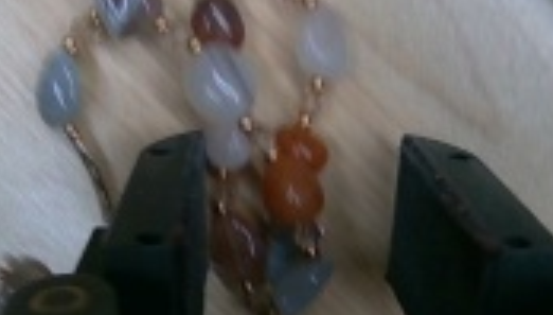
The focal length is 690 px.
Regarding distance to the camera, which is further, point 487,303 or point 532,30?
point 532,30

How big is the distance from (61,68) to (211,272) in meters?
0.04

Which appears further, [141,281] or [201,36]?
[201,36]

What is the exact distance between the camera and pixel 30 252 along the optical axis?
0.11m

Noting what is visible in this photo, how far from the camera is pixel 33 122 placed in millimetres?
104

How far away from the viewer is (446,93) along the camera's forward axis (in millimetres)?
108

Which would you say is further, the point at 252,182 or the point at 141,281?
the point at 252,182

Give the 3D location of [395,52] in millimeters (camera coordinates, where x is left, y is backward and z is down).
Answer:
(-18, -107, -16)

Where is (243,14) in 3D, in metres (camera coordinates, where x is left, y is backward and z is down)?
(0.005, -0.104, -0.021)

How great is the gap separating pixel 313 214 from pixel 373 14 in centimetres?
3.2

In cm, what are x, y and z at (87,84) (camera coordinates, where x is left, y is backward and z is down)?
(2.9, -10.3, -1.1)

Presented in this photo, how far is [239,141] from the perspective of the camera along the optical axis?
10.6 centimetres

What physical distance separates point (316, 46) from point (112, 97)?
32 millimetres

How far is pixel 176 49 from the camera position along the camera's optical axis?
10.4cm

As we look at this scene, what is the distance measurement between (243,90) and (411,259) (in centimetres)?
3.6

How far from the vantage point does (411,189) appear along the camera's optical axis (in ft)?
0.28

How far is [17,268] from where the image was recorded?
10.7 centimetres

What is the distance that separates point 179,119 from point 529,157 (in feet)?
0.18

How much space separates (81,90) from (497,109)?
2.53 inches

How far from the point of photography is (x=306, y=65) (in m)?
0.11

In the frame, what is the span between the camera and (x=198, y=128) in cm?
10.6
